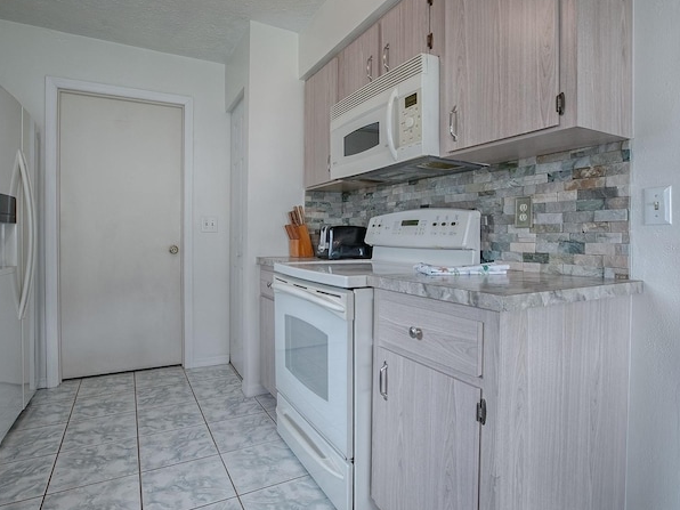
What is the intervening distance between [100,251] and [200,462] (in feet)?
5.82

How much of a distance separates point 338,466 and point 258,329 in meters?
1.26

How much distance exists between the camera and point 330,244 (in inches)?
91.2

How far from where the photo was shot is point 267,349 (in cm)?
241

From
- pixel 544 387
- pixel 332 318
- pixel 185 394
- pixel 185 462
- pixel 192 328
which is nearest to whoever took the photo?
pixel 544 387

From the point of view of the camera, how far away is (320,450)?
63.3 inches

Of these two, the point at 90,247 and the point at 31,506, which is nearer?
the point at 31,506

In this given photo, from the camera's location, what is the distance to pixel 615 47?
1.16 m

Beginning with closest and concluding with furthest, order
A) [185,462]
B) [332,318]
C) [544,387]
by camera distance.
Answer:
[544,387]
[332,318]
[185,462]

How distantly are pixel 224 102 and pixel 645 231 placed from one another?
289 cm

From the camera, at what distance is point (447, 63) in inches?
58.2

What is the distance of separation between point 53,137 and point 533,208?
2902 millimetres

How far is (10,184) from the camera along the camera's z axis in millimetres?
2027

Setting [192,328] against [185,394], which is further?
[192,328]

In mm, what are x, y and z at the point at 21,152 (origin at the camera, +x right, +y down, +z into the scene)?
(-1680, -541, 2157)

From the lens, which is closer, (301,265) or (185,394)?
(301,265)

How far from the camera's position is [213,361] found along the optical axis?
318 cm

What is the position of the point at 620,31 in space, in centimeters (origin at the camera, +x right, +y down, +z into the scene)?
(81, -65, 117)

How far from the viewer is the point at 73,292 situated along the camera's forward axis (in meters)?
2.81

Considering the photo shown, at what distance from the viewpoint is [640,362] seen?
1181 millimetres

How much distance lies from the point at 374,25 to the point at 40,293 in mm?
2613

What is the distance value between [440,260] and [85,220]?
96.4 inches

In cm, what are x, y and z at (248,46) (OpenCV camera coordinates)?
(-58, -132, 257)
